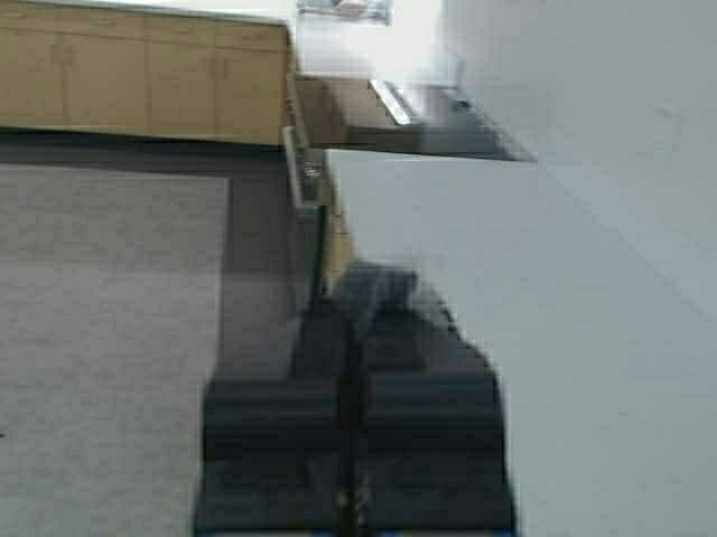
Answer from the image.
As for the point at (532, 140) and the point at (596, 284), the farther away is the point at (532, 140).
Looking through the camera, the point at (224, 93) is about 3.8 m away.
The scene depth at the point at (497, 260) is 1.3 m.
The point at (599, 318) and the point at (497, 260) are 0.2 m apart.
